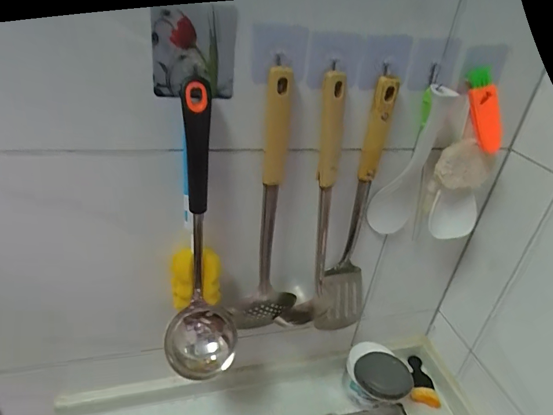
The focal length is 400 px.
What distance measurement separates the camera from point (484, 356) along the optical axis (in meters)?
0.60

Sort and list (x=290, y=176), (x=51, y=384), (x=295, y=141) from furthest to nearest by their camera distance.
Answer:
(x=51, y=384)
(x=290, y=176)
(x=295, y=141)

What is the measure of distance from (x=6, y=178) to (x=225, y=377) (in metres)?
0.42

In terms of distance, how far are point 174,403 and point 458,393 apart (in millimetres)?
452

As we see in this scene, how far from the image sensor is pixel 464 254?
2.081 feet

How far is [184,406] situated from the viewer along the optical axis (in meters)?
0.61

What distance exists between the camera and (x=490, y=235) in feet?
1.91

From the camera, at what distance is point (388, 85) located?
0.42 meters

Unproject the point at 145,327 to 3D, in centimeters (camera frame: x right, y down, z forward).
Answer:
(-17.7, 16.3, 54.6)

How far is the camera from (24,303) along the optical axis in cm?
49.0

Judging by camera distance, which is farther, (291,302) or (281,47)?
(291,302)

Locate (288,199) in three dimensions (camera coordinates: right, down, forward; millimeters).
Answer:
(15, -10, 525)

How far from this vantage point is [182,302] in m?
0.48

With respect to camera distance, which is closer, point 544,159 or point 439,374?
point 544,159

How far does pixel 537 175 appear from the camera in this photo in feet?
1.65

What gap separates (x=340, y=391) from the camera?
2.124 feet

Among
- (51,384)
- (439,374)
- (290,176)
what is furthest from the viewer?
(439,374)

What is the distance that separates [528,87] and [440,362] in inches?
18.22

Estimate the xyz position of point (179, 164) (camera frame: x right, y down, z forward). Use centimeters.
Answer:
(-10.4, -4.6, 43.0)

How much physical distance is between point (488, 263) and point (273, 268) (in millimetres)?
312

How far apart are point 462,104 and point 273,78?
0.757 feet

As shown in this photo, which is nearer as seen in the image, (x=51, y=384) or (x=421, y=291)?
(x=51, y=384)

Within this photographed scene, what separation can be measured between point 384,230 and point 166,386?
39.4 centimetres
